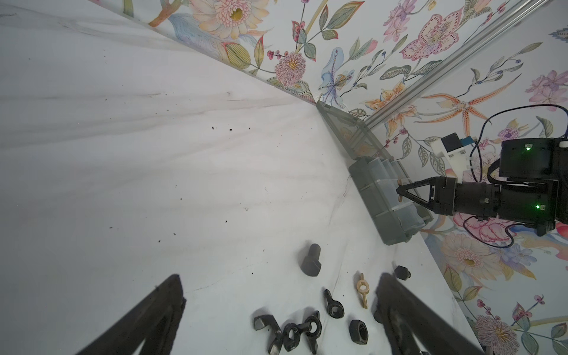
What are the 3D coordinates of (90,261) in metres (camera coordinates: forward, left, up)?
(0.150, 0.144, -0.063)

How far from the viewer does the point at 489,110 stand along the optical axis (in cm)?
58.7

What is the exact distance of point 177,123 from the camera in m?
0.255

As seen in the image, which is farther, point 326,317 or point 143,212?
point 326,317

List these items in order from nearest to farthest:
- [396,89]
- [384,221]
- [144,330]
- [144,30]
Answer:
[144,330] → [144,30] → [384,221] → [396,89]

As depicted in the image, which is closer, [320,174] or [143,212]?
[143,212]

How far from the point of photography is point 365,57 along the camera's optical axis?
0.563m

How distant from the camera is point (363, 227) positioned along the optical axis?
1.394ft

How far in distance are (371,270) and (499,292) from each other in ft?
1.636

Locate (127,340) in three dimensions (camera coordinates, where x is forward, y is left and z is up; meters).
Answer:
(0.062, 0.048, -0.049)

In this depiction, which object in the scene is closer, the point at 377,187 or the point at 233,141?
the point at 233,141

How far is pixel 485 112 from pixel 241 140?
0.740 meters

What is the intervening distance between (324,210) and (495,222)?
0.573 m

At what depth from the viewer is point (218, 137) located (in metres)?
0.287

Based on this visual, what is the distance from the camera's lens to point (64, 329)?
128mm

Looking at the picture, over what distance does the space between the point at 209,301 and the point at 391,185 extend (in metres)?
0.464

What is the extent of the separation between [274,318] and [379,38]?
626 millimetres

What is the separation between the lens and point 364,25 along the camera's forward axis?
0.480m

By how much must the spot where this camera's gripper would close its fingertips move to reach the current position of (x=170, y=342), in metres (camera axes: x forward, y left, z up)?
(-0.010, 0.046, -0.016)

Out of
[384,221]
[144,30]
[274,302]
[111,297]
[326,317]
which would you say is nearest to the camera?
[111,297]

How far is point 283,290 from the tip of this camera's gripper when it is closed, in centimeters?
16.7

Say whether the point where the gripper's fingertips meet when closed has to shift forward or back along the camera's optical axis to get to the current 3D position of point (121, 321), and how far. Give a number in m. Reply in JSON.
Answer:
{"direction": "back", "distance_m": 0.027}

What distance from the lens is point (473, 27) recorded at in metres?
0.570

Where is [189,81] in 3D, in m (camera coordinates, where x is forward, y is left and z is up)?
(0.304, 0.141, 0.131)

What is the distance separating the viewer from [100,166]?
0.182 m

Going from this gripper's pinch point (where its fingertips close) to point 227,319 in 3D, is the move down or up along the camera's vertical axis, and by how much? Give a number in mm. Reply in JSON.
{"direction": "down", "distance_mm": 80}

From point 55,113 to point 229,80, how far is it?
0.807 feet
